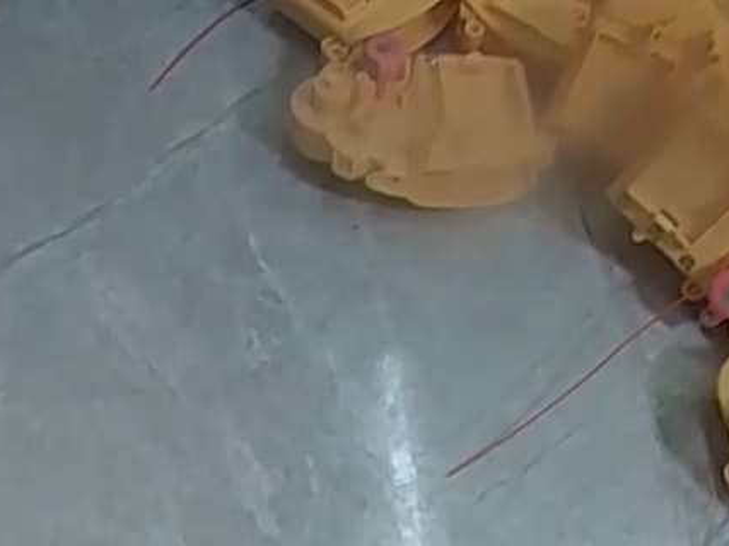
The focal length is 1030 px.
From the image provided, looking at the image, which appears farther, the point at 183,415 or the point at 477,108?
the point at 477,108

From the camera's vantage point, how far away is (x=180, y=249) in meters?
0.411

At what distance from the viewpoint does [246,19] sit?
1.610ft

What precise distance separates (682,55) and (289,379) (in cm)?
19.6

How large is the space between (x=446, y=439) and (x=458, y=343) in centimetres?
4.1

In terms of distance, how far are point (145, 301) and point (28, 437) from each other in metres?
0.067

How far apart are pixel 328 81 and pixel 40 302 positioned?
5.72 inches

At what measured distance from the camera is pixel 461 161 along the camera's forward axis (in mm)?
424

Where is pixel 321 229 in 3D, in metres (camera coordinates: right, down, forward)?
(-0.017, -0.018, 0.421)

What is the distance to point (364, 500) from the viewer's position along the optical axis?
356 millimetres

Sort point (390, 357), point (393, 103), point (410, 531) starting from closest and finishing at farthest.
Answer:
point (410, 531), point (390, 357), point (393, 103)

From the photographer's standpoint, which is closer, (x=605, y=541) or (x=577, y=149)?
(x=605, y=541)

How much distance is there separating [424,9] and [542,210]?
11.4 centimetres

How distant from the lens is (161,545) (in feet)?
1.128

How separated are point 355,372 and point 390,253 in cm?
5.6

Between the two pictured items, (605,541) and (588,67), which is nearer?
(605,541)

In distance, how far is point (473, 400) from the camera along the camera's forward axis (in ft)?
1.254

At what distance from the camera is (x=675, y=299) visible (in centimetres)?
40.5

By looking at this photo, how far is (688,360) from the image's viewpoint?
0.396 m

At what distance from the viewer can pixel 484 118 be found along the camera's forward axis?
433 millimetres

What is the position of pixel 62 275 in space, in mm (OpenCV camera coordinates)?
(-119, 1, 407)

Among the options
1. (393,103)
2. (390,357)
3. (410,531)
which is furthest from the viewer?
(393,103)

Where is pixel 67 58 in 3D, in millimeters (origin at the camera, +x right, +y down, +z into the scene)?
(-138, -99, 479)
